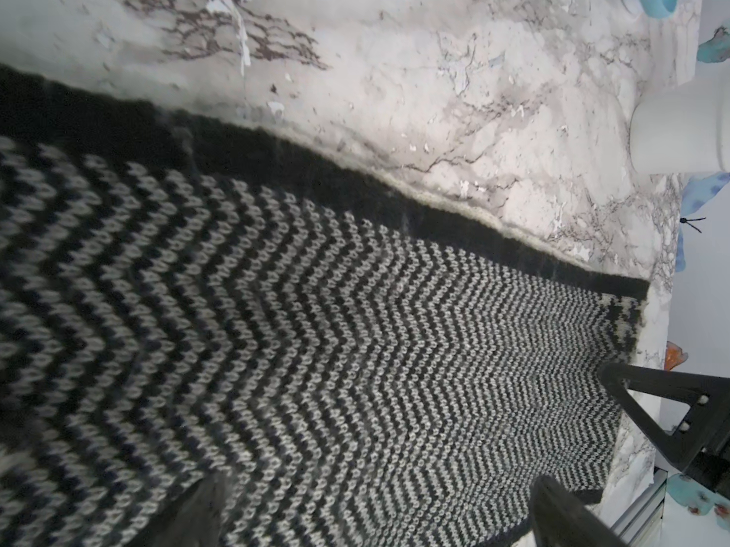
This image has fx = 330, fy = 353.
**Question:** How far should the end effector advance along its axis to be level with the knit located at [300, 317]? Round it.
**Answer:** about 6 cm

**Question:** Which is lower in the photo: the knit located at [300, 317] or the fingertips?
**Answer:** the fingertips

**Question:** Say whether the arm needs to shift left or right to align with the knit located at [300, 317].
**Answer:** left

